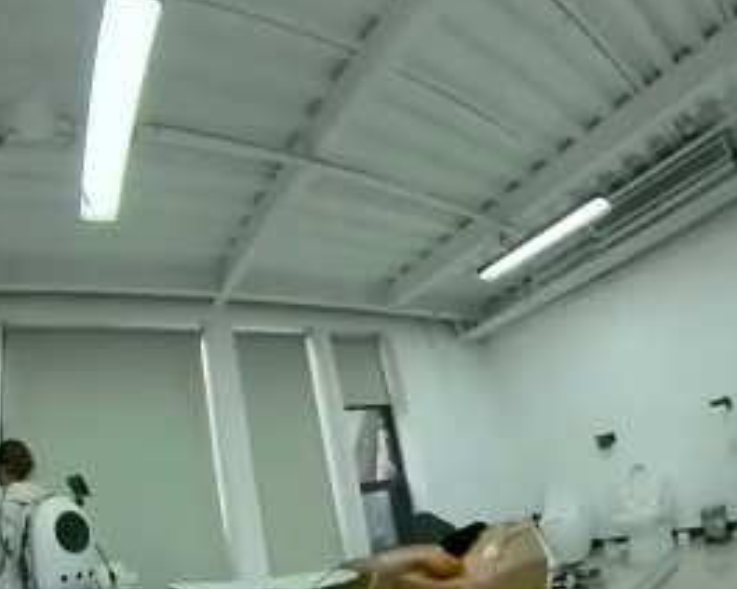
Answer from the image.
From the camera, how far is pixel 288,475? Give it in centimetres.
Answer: 302 cm
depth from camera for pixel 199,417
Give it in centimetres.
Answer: 283 cm
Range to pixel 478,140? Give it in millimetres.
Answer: 2655 mm
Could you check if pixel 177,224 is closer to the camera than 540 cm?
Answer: yep
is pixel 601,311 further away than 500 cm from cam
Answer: nope
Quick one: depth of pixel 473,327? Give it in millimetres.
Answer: 4782 mm
